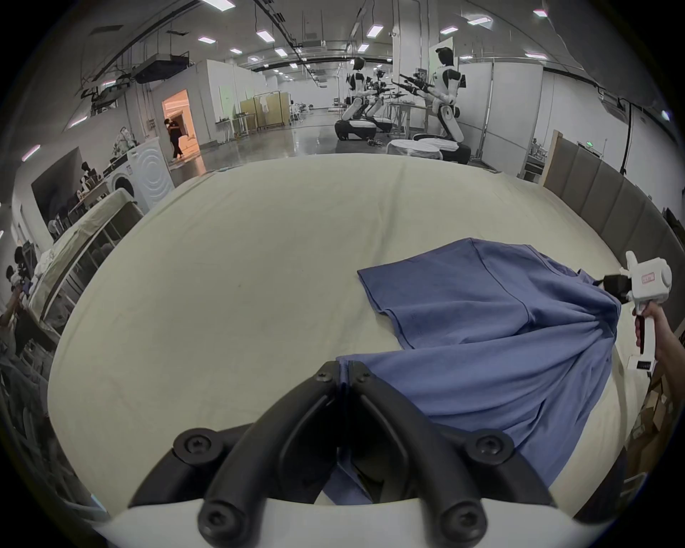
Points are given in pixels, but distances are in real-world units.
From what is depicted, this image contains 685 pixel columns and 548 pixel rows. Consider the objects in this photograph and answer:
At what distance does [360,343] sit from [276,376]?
3.72 inches

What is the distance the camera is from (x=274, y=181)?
0.55 m

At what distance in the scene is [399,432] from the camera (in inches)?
2.26

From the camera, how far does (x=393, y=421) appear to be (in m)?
0.06

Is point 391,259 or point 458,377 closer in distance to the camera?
point 458,377

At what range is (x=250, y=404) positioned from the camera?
0.16 metres

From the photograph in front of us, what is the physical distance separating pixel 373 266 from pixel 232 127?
24.321ft

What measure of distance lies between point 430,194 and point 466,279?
308mm

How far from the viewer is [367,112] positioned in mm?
3549

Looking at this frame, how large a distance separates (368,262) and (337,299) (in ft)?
0.26

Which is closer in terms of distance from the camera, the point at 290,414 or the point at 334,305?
the point at 290,414

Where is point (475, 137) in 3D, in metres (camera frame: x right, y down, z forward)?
(2.174, -2.262, 2.358)

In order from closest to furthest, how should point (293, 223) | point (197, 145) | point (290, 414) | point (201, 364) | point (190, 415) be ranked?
point (290, 414) → point (190, 415) → point (201, 364) → point (293, 223) → point (197, 145)

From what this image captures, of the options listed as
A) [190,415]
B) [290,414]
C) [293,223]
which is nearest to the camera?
[290,414]

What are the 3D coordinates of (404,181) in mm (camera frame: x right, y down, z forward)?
(174, -263, 520)

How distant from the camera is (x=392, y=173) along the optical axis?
574 millimetres

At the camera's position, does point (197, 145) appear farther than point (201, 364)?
Yes

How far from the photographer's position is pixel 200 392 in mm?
160

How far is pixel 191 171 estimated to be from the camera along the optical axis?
2908mm

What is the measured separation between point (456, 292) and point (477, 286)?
0.124 feet

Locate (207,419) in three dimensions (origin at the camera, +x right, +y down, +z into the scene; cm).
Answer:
(-13.8, 14.8, 14.1)

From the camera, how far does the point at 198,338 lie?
0.21m

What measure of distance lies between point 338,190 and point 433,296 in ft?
1.17
